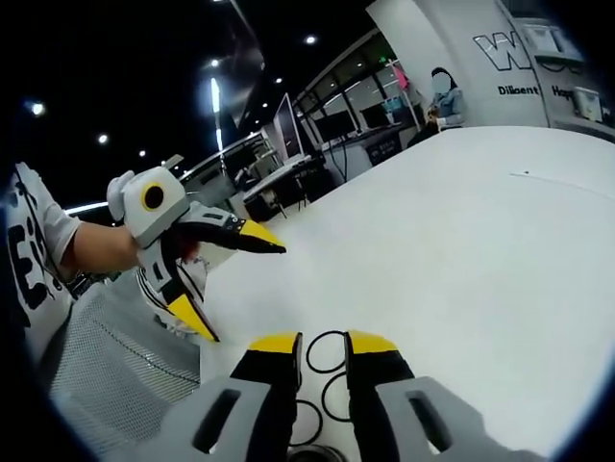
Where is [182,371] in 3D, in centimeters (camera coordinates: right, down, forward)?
(-18.0, 17.9, 18.1)

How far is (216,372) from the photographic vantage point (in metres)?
0.176

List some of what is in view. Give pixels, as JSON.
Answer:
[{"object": "rings", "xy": [327, 351]}]

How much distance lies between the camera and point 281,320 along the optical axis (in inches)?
8.67

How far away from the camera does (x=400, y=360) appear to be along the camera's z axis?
67mm

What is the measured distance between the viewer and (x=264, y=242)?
0.185 metres

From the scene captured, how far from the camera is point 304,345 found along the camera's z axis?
0.175m

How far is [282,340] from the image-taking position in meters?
0.089

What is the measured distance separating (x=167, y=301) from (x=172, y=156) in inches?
195.03

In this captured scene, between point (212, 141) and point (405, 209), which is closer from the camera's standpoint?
point (405, 209)

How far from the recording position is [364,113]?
111.11 inches

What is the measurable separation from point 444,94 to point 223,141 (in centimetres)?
440.6

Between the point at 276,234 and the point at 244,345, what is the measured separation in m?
0.312

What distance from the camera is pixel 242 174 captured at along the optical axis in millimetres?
3365

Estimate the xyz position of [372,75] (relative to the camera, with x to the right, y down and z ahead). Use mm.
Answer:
(948, -2743, 2577)

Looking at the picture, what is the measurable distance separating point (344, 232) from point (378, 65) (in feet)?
11.786

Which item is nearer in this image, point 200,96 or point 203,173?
point 200,96

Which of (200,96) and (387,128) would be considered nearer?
(387,128)
